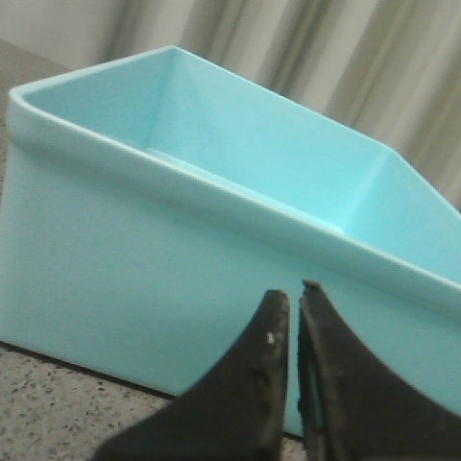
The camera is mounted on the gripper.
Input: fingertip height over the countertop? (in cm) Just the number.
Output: 9.7
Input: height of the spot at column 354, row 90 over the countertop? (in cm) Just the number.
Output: 13.4
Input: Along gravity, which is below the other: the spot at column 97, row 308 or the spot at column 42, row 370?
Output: spot at column 42, row 370
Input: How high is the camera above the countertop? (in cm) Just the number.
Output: 16.1
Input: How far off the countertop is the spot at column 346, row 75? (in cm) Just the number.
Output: 14.7
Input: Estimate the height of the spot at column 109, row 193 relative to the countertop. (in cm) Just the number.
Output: 8.8
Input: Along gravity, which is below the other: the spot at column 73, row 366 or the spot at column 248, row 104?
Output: spot at column 73, row 366
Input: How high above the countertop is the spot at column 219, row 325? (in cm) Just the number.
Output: 5.1
